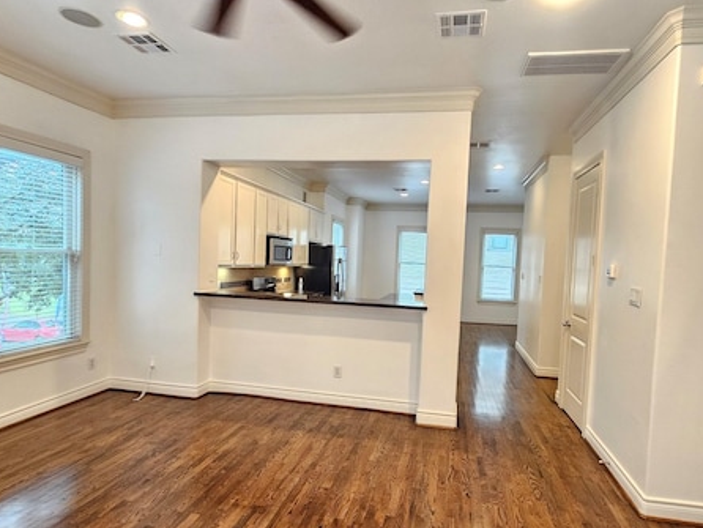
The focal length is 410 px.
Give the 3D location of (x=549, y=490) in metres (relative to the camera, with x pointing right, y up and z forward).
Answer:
(1.24, -1.41, 2.42)

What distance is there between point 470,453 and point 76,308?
3.60m

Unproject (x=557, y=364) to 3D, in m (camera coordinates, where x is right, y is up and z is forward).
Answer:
(2.61, -1.28, 4.95)

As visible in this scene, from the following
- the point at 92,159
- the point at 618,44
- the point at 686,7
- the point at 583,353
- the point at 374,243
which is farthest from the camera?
the point at 374,243

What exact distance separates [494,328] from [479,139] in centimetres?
510

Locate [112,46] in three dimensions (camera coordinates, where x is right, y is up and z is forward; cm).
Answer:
(-162, 149, 299)

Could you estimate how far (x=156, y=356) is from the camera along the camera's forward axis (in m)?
4.08

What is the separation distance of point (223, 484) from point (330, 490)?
25.7 inches

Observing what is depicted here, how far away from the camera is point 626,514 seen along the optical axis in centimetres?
218

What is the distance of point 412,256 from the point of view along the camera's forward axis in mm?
9783

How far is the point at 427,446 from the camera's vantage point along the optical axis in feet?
9.87

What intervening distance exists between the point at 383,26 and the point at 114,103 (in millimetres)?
2909

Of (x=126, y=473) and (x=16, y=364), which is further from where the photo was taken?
(x=16, y=364)

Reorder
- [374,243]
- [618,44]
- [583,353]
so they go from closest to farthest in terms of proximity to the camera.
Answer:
1. [618,44]
2. [583,353]
3. [374,243]

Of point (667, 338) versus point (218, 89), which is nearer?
point (667, 338)

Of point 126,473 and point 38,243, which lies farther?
point 38,243

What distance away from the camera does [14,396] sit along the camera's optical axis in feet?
11.0

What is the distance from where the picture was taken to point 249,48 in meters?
2.82

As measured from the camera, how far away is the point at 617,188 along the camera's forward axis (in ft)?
9.30

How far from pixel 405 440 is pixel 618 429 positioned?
1477 mm

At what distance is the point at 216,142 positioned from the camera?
3876 millimetres

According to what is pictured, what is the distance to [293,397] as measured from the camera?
155 inches

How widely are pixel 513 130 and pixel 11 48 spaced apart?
4181 millimetres
